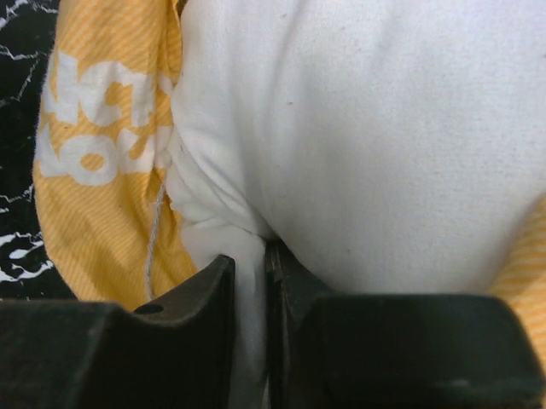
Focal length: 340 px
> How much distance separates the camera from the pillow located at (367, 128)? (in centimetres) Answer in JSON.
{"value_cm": 8.9}
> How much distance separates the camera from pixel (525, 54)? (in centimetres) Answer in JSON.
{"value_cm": 7.3}
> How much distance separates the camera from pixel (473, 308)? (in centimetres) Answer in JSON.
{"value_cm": 3.3}
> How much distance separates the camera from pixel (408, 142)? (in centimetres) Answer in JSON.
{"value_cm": 8.4}
